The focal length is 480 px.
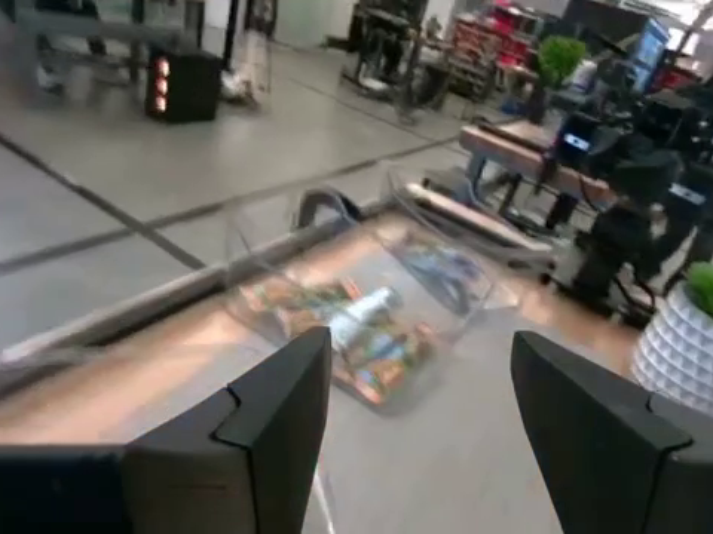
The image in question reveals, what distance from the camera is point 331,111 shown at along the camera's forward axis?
5.12 metres

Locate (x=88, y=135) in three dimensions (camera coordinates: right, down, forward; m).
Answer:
(-1.641, -0.807, 3.049)

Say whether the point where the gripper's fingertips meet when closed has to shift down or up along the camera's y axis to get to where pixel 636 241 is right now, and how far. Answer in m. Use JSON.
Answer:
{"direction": "up", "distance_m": 0.059}

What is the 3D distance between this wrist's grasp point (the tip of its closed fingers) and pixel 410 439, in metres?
0.34

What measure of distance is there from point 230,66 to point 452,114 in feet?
7.71

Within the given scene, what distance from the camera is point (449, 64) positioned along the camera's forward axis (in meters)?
4.90

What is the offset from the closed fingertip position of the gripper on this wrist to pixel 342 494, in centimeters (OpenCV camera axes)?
(-2.7, 15.0, 24.9)

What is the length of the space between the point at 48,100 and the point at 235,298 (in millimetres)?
3628

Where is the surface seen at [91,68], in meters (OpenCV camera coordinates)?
(-1.951, -1.464, 3.663)

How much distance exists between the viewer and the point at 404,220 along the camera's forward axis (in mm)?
867

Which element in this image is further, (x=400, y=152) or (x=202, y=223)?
(x=400, y=152)

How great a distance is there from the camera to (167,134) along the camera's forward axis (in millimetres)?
3460

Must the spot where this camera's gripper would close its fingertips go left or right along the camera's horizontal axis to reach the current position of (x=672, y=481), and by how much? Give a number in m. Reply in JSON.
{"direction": "right", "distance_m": 0.020}

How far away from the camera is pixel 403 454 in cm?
40.3

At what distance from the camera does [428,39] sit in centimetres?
493.3

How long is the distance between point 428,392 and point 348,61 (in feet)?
19.61

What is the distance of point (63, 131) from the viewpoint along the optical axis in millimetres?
3005

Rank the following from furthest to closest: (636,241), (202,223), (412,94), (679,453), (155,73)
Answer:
(412,94) → (155,73) → (202,223) → (636,241) → (679,453)

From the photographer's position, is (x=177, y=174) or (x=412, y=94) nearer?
(x=177, y=174)

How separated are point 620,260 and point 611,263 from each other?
0.01 m

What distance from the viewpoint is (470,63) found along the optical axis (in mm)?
4810

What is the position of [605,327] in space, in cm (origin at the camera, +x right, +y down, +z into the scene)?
(38.6, 9.3, 71.9)

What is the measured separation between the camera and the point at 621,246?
2.325 feet

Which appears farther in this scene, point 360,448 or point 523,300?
point 523,300

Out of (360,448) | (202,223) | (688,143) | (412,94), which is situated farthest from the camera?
(412,94)

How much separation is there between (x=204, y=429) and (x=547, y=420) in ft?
0.20

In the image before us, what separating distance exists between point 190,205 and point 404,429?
8.035 feet
